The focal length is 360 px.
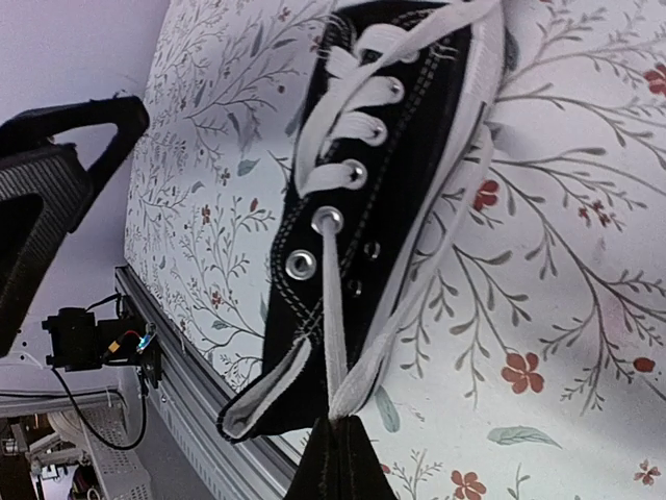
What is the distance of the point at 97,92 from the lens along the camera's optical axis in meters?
0.52

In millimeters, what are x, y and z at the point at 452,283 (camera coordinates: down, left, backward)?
(15, -49, -143)

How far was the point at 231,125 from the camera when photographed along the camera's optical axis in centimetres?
27.9

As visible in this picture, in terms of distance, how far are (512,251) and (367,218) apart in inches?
2.28

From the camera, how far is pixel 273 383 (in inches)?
5.35

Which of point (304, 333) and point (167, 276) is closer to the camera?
point (304, 333)

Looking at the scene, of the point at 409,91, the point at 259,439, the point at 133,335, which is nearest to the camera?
the point at 409,91

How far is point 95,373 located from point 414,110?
0.82m

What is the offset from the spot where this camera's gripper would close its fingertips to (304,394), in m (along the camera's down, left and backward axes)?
(0.009, 0.014, -0.047)

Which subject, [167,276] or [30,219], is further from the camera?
[167,276]

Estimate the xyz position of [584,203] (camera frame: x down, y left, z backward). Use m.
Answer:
(-0.016, -0.089, -0.104)

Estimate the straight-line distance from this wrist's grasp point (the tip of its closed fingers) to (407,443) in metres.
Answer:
0.08

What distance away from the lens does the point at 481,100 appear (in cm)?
11.4

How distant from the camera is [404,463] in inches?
6.13

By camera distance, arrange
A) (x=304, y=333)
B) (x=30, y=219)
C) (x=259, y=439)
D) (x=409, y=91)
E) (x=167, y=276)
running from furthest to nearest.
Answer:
(x=167, y=276), (x=259, y=439), (x=304, y=333), (x=409, y=91), (x=30, y=219)

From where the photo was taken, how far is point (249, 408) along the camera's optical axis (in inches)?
5.20

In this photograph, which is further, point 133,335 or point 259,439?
point 133,335

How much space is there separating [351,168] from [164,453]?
540 mm

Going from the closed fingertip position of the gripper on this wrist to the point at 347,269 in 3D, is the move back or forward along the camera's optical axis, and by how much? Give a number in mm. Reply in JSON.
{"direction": "forward", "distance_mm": 33}

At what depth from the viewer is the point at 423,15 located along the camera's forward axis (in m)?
0.10

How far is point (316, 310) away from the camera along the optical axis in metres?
0.13

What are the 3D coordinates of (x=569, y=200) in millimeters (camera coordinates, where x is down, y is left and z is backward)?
(-17, -85, -108)

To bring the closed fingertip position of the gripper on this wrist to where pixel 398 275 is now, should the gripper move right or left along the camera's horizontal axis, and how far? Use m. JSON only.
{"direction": "right", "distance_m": 0.024}

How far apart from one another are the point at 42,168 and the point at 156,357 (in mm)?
409

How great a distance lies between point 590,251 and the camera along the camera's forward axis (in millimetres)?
103

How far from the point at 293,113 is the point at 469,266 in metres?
0.15
